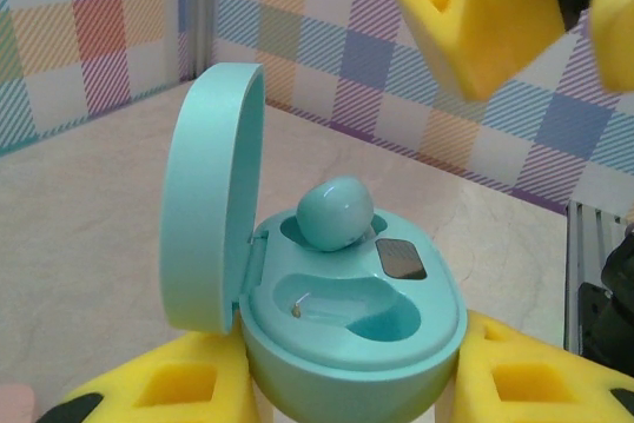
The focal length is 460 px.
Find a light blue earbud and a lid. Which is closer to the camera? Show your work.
Light blue earbud: pixel (335, 212), depth ≈ 8.9 cm
Lid: pixel (211, 180), depth ≈ 5.5 cm
Depths: 5.5 < 8.9
Closer: lid
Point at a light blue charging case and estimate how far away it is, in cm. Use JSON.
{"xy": [352, 343], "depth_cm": 6.6}
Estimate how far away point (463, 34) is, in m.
0.083
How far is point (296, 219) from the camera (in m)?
0.093
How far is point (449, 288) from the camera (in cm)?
8.2
